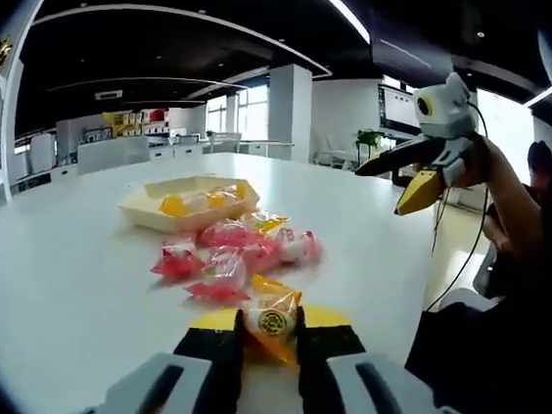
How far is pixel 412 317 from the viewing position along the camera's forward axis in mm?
115

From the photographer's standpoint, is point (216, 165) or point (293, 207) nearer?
point (293, 207)

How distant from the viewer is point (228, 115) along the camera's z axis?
5.101 meters

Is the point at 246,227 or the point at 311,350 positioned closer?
the point at 311,350

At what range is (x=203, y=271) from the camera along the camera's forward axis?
6.41 inches

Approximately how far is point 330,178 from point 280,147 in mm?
3335

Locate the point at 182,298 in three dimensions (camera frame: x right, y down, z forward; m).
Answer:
(-0.070, 0.069, 0.134)

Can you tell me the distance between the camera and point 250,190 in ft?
1.031

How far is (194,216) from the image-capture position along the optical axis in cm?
20.5

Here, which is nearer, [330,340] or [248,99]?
[330,340]

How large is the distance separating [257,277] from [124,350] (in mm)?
106

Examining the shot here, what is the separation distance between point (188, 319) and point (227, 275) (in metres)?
0.043

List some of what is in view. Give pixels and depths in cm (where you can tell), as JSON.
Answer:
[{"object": "marshmallow", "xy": [273, 318], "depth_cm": 9.5}, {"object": "shallow cream bowl", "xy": [188, 206], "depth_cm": 21.2}, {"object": "white table", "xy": [68, 291]}]

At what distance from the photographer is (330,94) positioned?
441.4 cm

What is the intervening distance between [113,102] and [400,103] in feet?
23.155

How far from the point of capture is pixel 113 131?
469.9 cm

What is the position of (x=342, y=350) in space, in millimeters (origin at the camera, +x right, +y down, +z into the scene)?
(24, 51, 58)

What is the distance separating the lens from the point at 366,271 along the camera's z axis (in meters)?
0.177
